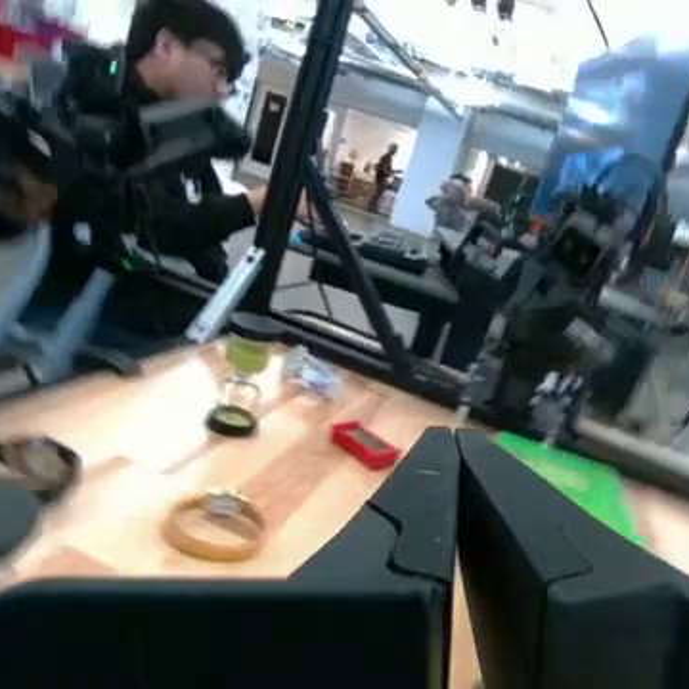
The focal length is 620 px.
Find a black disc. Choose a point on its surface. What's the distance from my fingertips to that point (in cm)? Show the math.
Where the fingertips would meet: at (455, 454), depth ≈ 10.9 cm
Black disc: at (230, 420), depth ≈ 54.1 cm
Forward = object depth - fingertip depth = 54.1 - 10.9 = 43.2 cm
Right of the fingertips ≈ -15.3 cm
Down from the fingertips ≈ 4.4 cm
Distance = √(forward² + right² + down²) = √(43.2² + (-15.3)² + 4.4²) = 46.0 cm
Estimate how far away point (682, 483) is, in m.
0.743
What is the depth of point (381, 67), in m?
4.337
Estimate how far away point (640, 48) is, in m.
1.278
